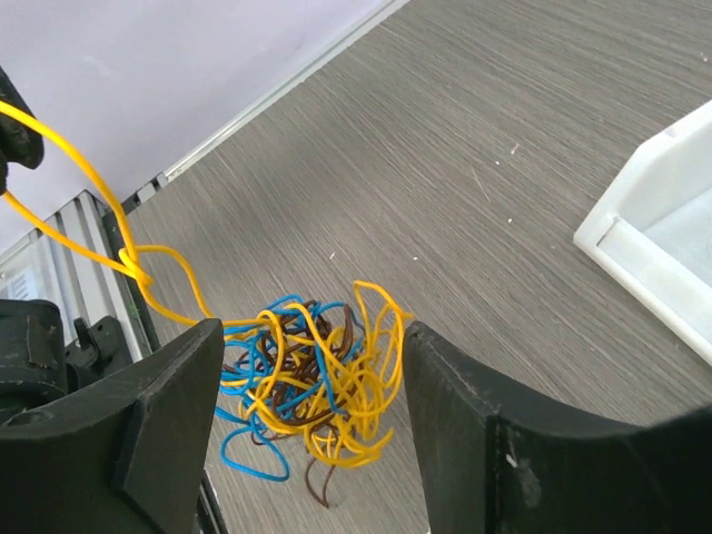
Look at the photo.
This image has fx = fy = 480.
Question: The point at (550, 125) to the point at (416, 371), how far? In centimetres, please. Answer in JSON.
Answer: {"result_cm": 32.4}

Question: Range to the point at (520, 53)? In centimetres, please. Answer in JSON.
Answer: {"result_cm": 43.8}

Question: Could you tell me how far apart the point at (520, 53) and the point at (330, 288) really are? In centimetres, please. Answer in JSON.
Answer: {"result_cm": 27.0}

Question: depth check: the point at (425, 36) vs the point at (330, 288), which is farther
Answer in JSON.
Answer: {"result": "point at (425, 36)"}

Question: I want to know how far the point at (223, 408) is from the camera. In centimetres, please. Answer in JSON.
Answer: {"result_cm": 35.9}

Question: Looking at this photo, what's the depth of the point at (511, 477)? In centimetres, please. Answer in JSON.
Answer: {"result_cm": 6.8}

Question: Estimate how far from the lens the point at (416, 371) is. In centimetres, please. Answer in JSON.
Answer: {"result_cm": 13.0}

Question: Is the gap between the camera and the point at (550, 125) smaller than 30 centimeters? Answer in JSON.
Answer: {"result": false}

